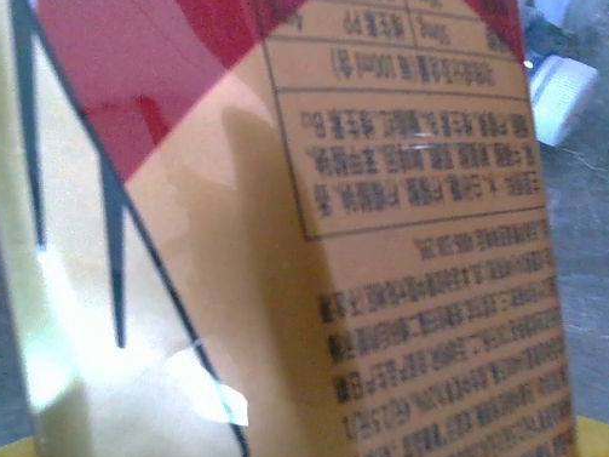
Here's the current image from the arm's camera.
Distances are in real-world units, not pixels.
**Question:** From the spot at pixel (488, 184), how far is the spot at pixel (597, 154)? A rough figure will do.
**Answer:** 0.18 m

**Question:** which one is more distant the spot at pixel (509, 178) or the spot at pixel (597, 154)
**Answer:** the spot at pixel (597, 154)

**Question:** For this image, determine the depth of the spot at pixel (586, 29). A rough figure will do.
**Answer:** 0.17 m

